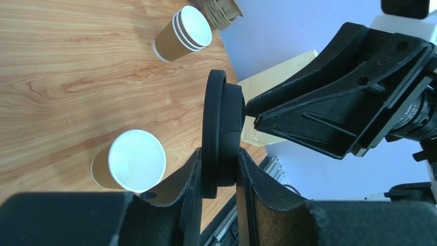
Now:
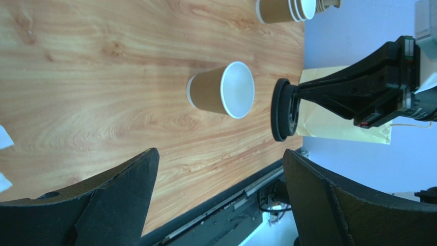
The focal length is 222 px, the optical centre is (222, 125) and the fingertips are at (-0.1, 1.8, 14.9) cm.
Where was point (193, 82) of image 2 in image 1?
[93, 165]
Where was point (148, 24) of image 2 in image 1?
[7, 132]
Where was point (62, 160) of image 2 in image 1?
out of view
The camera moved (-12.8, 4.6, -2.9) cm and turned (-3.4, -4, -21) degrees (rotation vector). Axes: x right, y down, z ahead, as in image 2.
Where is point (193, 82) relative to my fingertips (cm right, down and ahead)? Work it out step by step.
Same point in image 1: (93, 165)
Lens distortion: small
Without the rotation = (93, 165) rotated by (3.4, 4, 21) degrees = (110, 107)
Shift in x = 110 - 193 = -83 px
Pixels from centre = 110 - 222 = -112 px
Depth = (focal length * move right - pixels from centre * move ahead) / shift = (222 * (-12.8) - (-112) * (-2.9)) / (-83) = (-2841.6 - 324.8) / (-83) = -3166.4 / (-83) = 38.1 cm
Right of the camera = (x - centre x) * depth / focal length = (193 - 222) * 38.1 / 222 = -5.0 cm
Down from the camera = (y - centre y) * depth / focal length = (82 - 125) * 38.1 / 222 = -7.4 cm
From the fingertips = (right, down, depth) - fingertips = (-5.0, -7.4, 38.1) - (-0.1, 1.8, 14.9) = (-4.9, -9.2, 23.2) cm
Is that point where the fingertips would close? no
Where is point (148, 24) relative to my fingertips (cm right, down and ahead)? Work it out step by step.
Same point in image 1: (7, 132)
Lens distortion: small
Without the rotation = (7, 132) rotated by (3.4, 4, 21) degrees = (46, 48)
Shift in x = 46 - 148 = -102 px
Pixels from centre = 46 - 222 = -176 px
Depth = (focal length * move right - pixels from centre * move ahead) / shift = (222 * (-12.8) - (-176) * (-2.9)) / (-102) = (-2841.6 - 510.4) / (-102) = -3352 / (-102) = 32.9 cm
Right of the camera = (x - centre x) * depth / focal length = (148 - 222) * 32.9 / 222 = -11.0 cm
Down from the camera = (y - centre y) * depth / focal length = (24 - 125) * 32.9 / 222 = -15.0 cm
From the fingertips = (right, down, depth) - fingertips = (-11.0, -15.0, 32.9) - (-0.1, 1.8, 14.9) = (-10.9, -16.8, 18.0) cm
Is that point where the fingertips would close? no
